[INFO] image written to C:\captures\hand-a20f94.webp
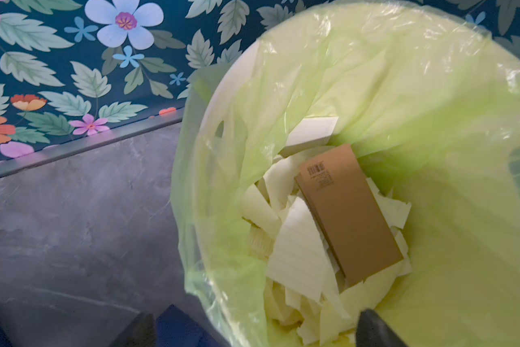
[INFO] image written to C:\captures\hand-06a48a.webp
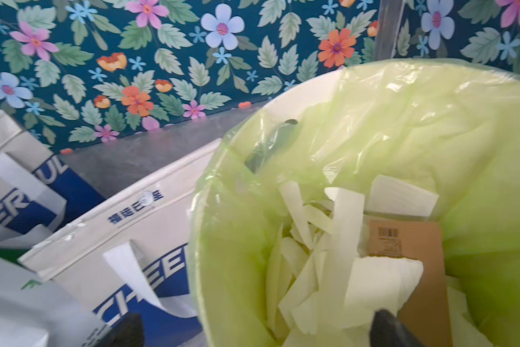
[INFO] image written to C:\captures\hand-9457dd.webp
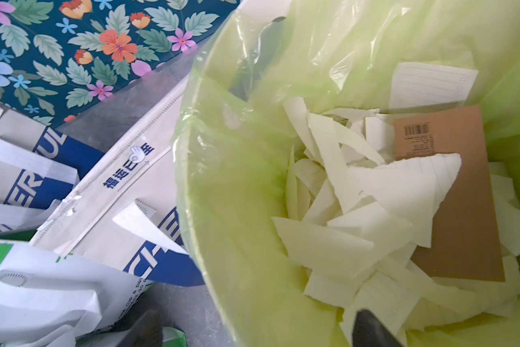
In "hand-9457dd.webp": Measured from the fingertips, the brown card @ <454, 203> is 9.2 inches away.
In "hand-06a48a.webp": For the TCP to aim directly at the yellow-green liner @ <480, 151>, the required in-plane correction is 7.0 inches right and 0.2 inches up.
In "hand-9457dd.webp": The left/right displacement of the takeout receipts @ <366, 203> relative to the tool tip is 4.3 inches right.
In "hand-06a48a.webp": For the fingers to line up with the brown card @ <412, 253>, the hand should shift 6.7 inches right.
